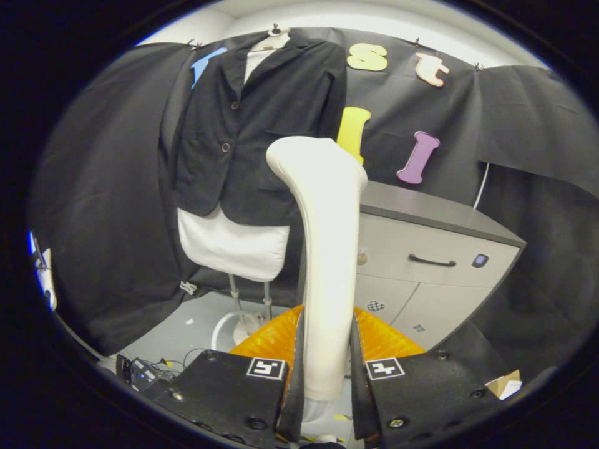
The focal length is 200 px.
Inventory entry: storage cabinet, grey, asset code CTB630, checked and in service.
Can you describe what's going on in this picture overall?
A gripper with orange parts and black-and-white markers holds a long, smooth, pale object upright in the middle of a wide-angle view. Behind it, a dark jacket hangs over a white item against black fabric, next to a grey cabinet. Colourful letter shapes are fixed to the fabric above.
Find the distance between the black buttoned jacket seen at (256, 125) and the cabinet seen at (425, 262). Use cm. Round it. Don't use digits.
fifty-one centimetres
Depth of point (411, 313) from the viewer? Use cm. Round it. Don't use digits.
forty-five centimetres
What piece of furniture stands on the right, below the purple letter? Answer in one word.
Cabinet
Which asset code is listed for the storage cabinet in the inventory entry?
Asset code CTB630
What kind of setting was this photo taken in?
It is an indoor space with black fabric hung around it as a backdrop.
